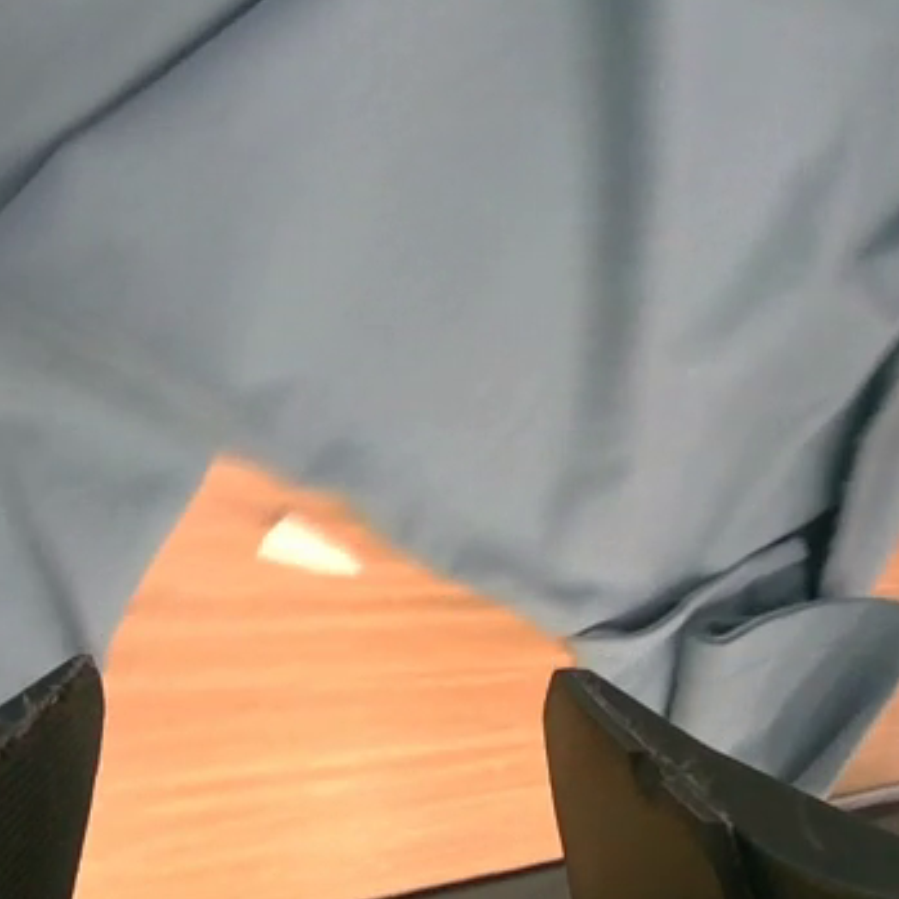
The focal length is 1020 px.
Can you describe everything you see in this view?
A large piece of grey, wrinkled cloth covers most of the view, with folds and a bunched-up part on the right. Below it is an orange-brown surface that looks like wood, with a bright patch on it. Two dark gripper fingers reach in from the bottom corners.
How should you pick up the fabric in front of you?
Pinch a raised fold or loose edge gently between the fingers and lift slowly so it doesn't slip or snag.
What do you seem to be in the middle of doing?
Handling cloth, possibly folding or straightening it
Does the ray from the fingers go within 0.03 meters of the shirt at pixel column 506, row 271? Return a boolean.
False
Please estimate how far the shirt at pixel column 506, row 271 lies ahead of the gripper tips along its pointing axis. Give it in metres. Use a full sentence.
The forward offset of the shirt at pixel column 506, row 271 from the gripper's fingertips along the approach axis is 0.144 meters.
